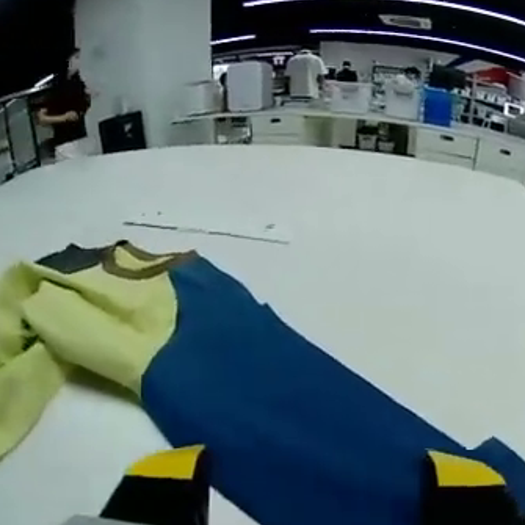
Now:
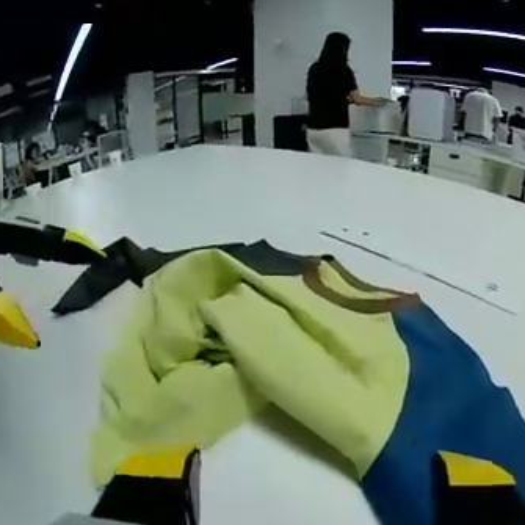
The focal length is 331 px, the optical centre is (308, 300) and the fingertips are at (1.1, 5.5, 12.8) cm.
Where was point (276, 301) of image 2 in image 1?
[66, 286]
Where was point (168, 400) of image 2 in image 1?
[3, 384]
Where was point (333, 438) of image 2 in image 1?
[113, 374]
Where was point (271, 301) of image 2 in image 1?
[63, 287]
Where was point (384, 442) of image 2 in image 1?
[146, 367]
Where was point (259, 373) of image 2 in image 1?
[57, 342]
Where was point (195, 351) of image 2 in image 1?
[20, 345]
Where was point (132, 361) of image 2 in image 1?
out of view
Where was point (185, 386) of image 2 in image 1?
[13, 369]
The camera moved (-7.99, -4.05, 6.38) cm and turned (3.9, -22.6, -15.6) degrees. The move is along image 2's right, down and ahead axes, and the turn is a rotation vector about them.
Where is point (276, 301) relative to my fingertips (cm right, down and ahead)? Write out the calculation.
Match in image 1: (66, 286)
Lens distortion: too large to triangulate
Estimated depth ~ 25.3 cm
Right of the camera = (x - centre x) * depth / focal length = (276 - 308) * 25.3 / 331 = -2.4 cm
Down from the camera = (y - centre y) * depth / focal length = (301 - 300) * 25.3 / 331 = 0.1 cm
From the fingertips = (right, down, depth) - fingertips = (-2.4, 0.1, 25.3) - (1.1, 5.5, 12.8) = (-3.5, -5.4, 12.5) cm
Between the fingers? no
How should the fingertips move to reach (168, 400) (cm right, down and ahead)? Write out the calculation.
Match in image 1: (3, 384)
Lens distortion: too large to triangulate
Estimated depth ~ 19.5 cm
Right of the camera ~ -9.1 cm
Down from the camera ~ 6.5 cm
From the fingertips = (right, down, depth) - fingertips = (-9.1, 6.5, 19.5) - (1.1, 5.5, 12.8) = (-10.2, 1.0, 6.7) cm
Between the fingers? no
